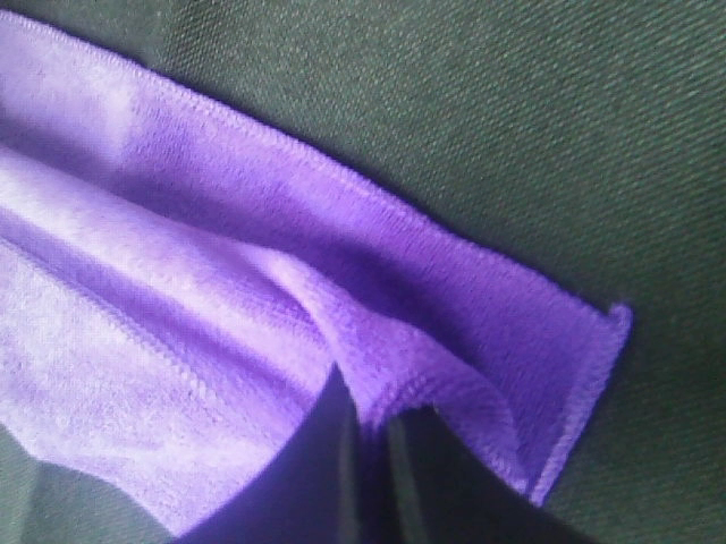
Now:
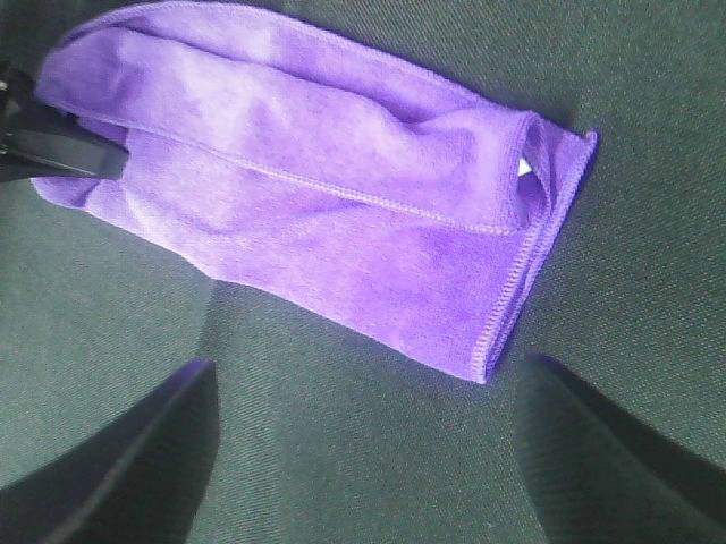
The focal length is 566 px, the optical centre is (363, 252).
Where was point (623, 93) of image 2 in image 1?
[683, 237]
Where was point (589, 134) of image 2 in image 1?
[616, 309]
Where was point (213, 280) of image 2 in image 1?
[44, 455]
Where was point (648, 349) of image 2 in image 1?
out of view
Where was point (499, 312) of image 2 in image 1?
out of view
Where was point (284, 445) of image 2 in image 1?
out of view
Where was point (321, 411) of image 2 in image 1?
out of view
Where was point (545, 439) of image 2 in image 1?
on the gripper
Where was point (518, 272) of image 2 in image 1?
out of view
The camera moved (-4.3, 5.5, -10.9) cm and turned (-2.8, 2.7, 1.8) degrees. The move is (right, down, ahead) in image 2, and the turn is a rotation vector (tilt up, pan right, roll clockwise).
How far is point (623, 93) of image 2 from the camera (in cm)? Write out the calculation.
In image 1: (683, 237)
Lens distortion: small
Without the rotation = (683, 237) rotated by (2.8, -2.7, -1.8) degrees = (649, 201)
Disparity in y = 201 - 93 = 108 px
Pixels from centre = 201 - 252 = -51 px
Depth = (focal length * move down - pixels from centre * move ahead) / disparity = (566 * 5.5 - (-51) * (-10.9)) / 108 = (3113 - 555.9) / 108 = 2557.1 / 108 = 23.7 cm
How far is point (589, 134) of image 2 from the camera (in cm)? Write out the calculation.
In image 1: (616, 309)
Lens distortion: small
Without the rotation = (616, 309) rotated by (2.8, -2.7, -1.8) degrees = (585, 273)
Disparity in y = 273 - 134 = 139 px
Pixels from centre = 273 - 252 = 21 px
Depth = (focal length * move down - pixels from centre * move ahead) / disparity = (566 * 5.5 - 21 * (-10.9)) / 139 = (3113 - (-228.9)) / 139 = 3341.9 / 139 = 24.0 cm
